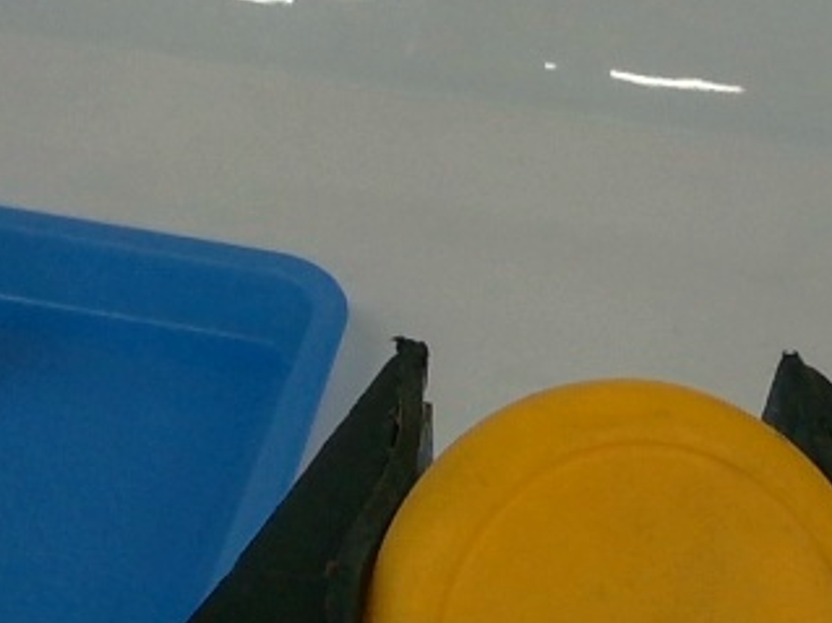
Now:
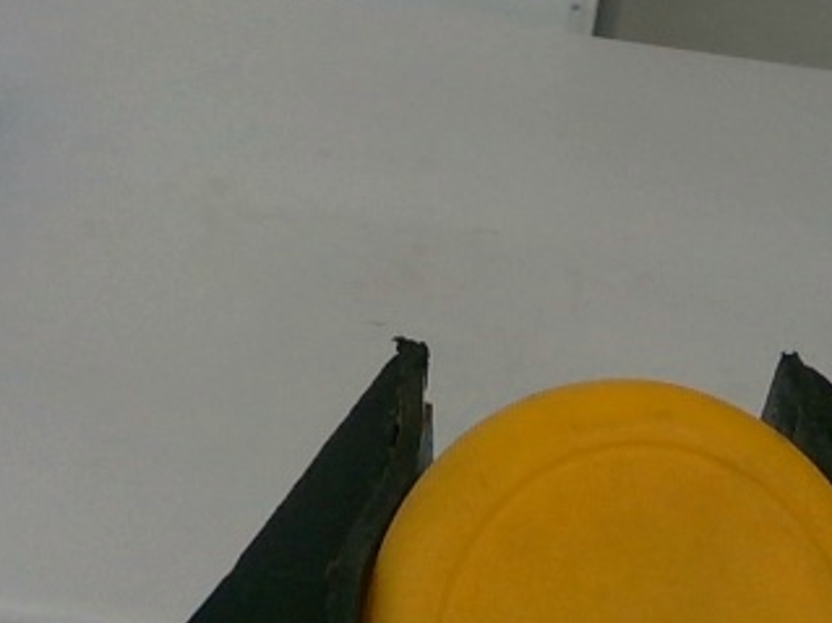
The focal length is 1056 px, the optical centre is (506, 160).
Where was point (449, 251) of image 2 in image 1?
out of view
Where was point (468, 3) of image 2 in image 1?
[804, 132]
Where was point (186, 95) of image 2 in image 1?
[573, 283]
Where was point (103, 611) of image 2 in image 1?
out of view
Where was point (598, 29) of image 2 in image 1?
out of view
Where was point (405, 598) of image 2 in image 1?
on the gripper
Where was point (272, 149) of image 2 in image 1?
[712, 364]
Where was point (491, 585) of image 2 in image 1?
moved
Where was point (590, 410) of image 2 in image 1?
on the gripper
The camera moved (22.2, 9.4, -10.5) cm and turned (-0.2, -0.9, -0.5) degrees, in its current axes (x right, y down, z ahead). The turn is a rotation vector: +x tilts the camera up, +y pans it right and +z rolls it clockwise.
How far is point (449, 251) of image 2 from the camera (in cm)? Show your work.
In image 1: out of view, so can't triangulate
Depth ≈ 50.8 cm
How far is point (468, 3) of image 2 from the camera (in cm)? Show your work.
In image 1: (804, 132)
Lens distortion: small
Without the rotation = (804, 132) rotated by (0.2, 0.9, 0.5) degrees = (822, 131)
Parallax in x = 822 - 468 = 354 px
Pixels from centre = 822 - 506 = 316 px
Depth = (focal length · move right - pixels from centre · move ahead) / parallax = (1056 · 22.2 - 316 · (-10.5)) / 354 = (23443.2 - (-3318)) / 354 = 26761.2 / 354 = 75.6 cm
